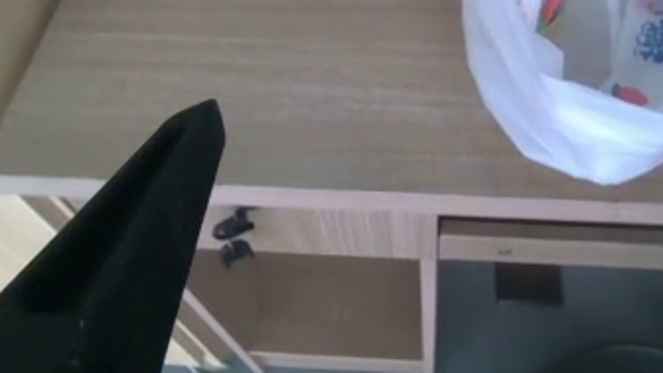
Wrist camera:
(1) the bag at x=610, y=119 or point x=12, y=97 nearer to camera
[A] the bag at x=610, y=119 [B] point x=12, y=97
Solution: A
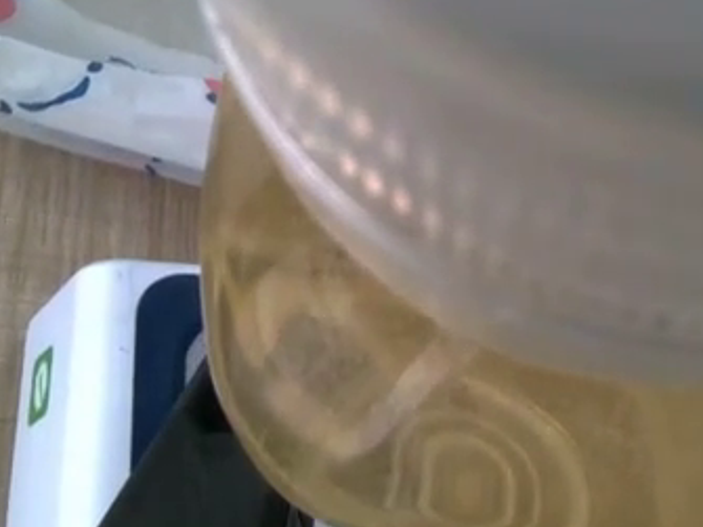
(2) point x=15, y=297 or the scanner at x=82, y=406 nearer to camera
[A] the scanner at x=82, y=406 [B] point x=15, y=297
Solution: A
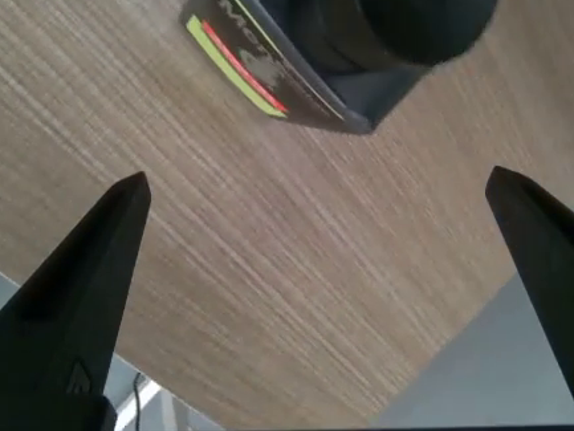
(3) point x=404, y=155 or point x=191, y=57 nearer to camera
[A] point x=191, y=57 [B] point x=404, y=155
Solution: A
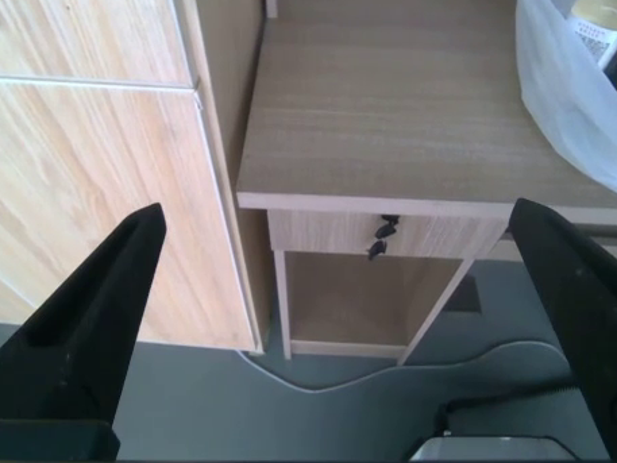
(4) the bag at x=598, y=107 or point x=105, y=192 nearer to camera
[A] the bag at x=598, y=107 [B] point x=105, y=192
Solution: A
